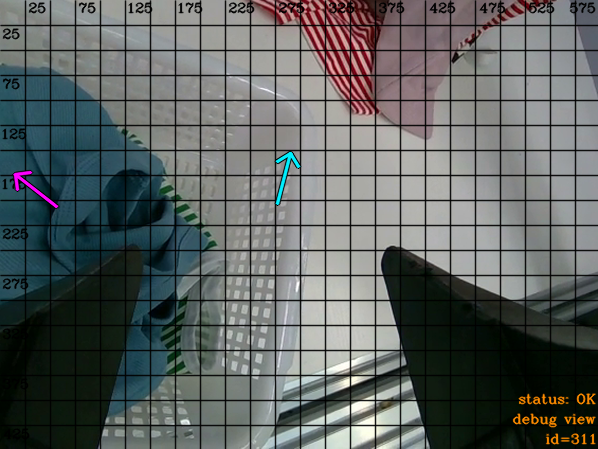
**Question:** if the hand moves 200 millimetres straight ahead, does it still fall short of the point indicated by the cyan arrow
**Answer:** Nope.

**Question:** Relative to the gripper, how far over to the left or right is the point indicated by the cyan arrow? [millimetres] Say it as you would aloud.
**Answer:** Right by seventeen millimetres.

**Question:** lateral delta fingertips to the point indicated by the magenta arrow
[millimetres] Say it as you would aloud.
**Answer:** Left by one hundred forty-one millimetres.

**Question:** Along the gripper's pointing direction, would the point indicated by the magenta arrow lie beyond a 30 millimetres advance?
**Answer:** Yep.

